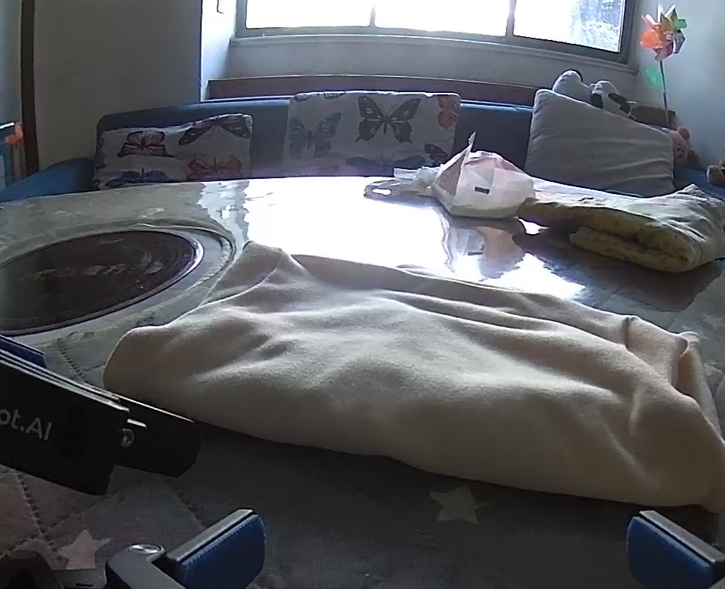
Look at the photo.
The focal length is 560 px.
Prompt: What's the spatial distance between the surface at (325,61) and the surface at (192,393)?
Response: around 2.67 m

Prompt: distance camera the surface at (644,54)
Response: around 2.54 m

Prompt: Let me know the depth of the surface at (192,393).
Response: around 0.24 m

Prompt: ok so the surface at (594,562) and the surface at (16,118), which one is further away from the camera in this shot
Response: the surface at (16,118)

